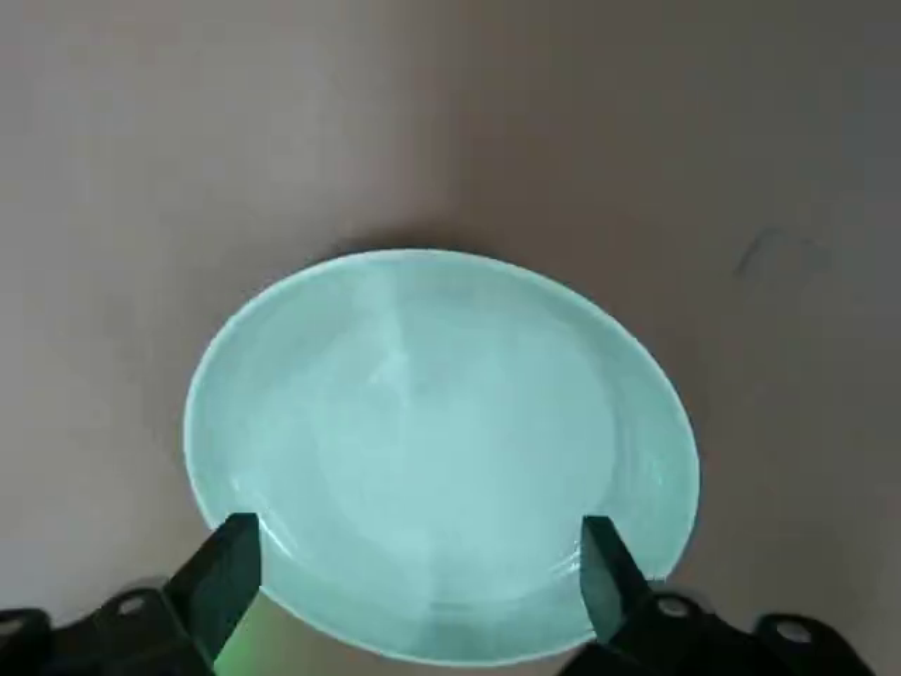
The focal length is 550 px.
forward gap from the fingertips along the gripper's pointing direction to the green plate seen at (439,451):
0.07 m
